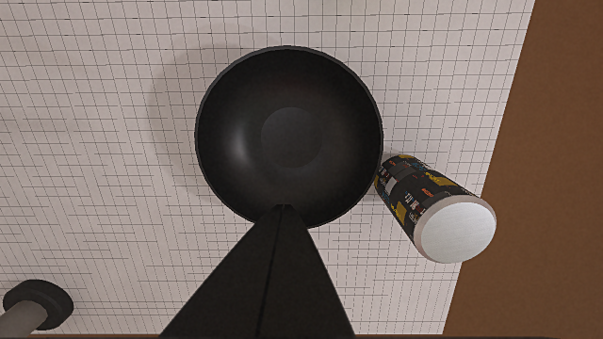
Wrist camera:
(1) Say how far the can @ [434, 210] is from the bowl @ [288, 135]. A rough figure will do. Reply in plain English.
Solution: The distance separating the can @ [434, 210] and the bowl @ [288, 135] is roughly 17 centimetres.
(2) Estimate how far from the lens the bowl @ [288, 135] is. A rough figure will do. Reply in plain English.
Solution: From the viewpoint of this photo, the bowl @ [288, 135] is 28 centimetres away.
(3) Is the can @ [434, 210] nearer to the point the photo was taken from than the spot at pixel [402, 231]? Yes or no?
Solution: Yes
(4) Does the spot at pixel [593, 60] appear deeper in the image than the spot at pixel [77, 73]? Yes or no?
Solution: Yes
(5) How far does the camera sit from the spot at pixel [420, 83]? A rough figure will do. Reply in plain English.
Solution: The spot at pixel [420, 83] sits 26 centimetres from the camera.
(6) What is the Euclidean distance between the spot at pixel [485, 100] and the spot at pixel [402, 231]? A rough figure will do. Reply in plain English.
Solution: A string stretched from the spot at pixel [485, 100] to the spot at pixel [402, 231] would measure 19 centimetres.
